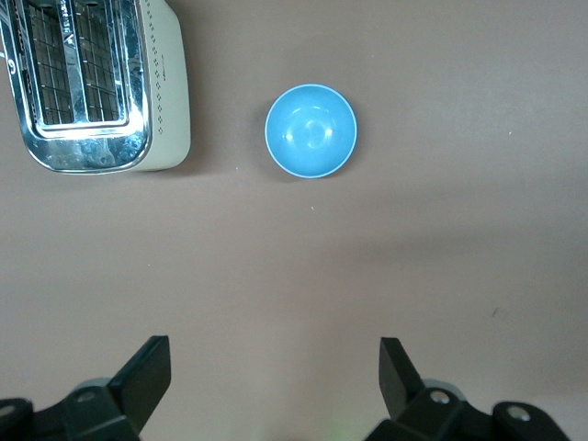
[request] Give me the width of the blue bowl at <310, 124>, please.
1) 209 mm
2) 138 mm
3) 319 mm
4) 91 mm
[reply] 2
